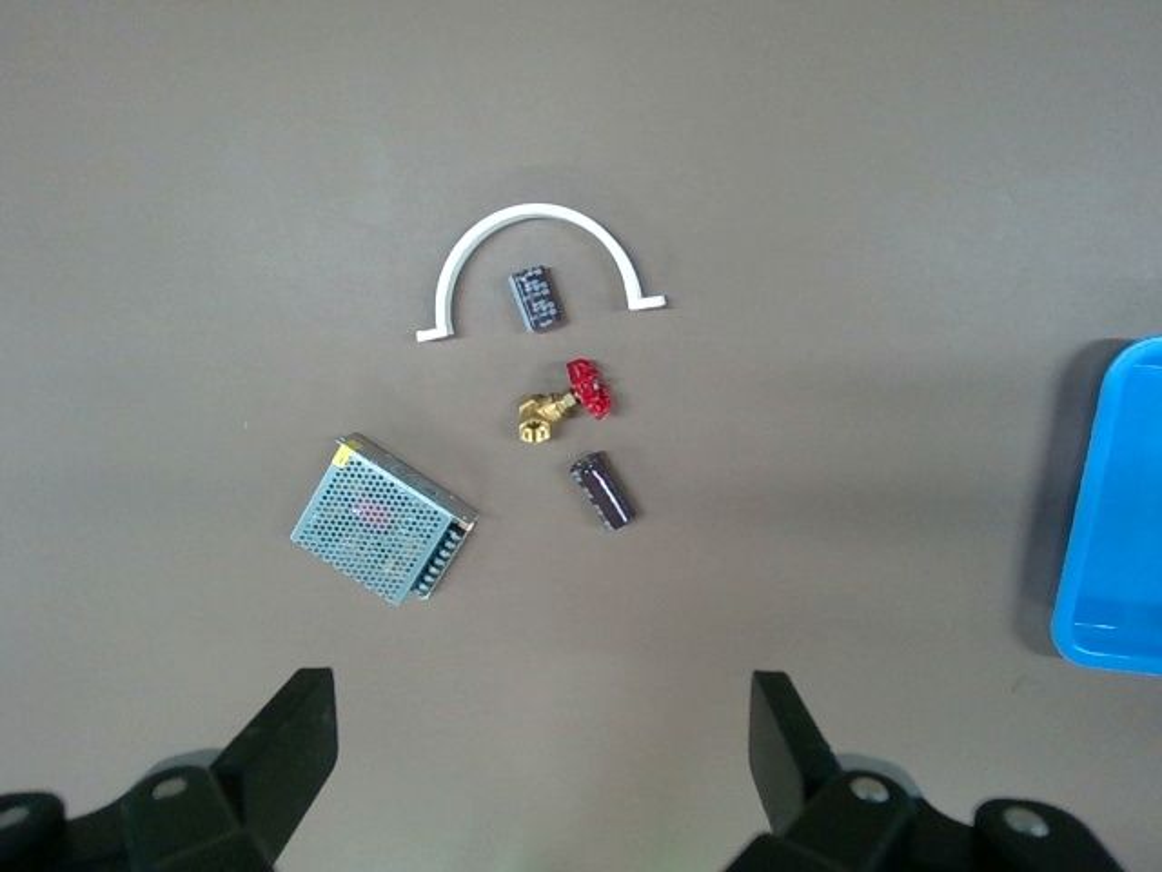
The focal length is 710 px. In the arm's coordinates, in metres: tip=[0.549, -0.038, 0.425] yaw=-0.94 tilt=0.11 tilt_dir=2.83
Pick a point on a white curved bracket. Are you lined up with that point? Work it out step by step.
White curved bracket: pixel (534, 209)
Spot straight below the gripper: (622, 438)
Offset right in the image ≈ -0.064 m
Offset up in the image ≈ 0.182 m
Image right, in the arm's axes = (cos(yaw), sin(yaw)) = (cos(-0.94), sin(-0.94)) = (0.590, -0.808)
Image up, in the arm's axes = (-sin(yaw), cos(yaw)) = (0.808, 0.590)
Move = offset right × image right + offset up × image up = -0.064 × (0.590, -0.808) + 0.182 × (0.808, 0.590) = (0.109, 0.159) m
Target = tip + move = (0.549, -0.038) + (0.109, 0.159) = (0.658, 0.121) m
Length of the move = √(0.109² + 0.159²) = 0.193 m
Lined up (within 0.02 m)? 0.193 ≥ 0.02, so no
